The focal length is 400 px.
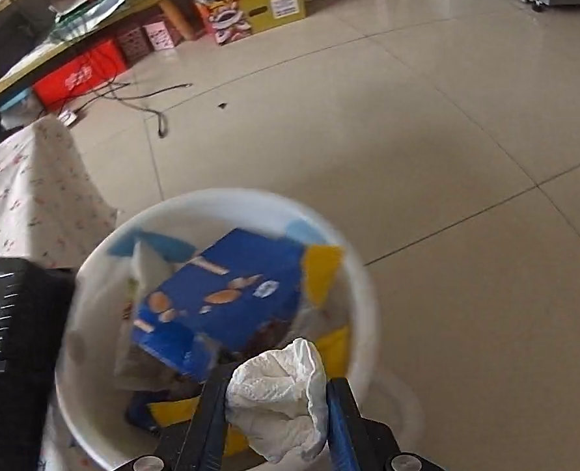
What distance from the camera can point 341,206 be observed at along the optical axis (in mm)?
624

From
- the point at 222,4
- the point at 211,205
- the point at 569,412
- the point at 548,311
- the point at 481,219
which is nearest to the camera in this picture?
the point at 211,205

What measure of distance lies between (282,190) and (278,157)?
0.082m

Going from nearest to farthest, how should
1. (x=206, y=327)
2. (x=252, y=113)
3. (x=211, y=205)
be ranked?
(x=206, y=327) → (x=211, y=205) → (x=252, y=113)

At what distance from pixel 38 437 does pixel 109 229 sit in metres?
0.348

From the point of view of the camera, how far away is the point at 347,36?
953mm

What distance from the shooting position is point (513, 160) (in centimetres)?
62.7

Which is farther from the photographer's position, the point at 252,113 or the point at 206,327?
the point at 252,113

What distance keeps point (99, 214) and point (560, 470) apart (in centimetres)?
65.0

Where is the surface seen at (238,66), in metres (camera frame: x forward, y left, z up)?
(0.940, 0.124, 0.427)

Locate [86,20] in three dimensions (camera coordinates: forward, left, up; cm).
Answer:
(84.4, 51.7, 58.3)

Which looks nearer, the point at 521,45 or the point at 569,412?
the point at 569,412

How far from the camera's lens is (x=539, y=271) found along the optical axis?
19.76 inches

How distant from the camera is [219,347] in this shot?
0.191 meters

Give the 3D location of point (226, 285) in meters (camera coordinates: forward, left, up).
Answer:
(0.226, 0.036, -0.029)

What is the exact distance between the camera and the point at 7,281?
0.454ft

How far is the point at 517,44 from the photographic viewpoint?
0.857 m

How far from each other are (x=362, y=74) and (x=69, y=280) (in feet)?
2.656

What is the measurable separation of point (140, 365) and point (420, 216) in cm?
48.1

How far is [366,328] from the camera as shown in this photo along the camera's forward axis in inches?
7.64

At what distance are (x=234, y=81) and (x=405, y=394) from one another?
798mm

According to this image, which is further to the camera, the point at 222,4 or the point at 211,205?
the point at 222,4

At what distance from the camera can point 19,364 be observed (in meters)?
0.131
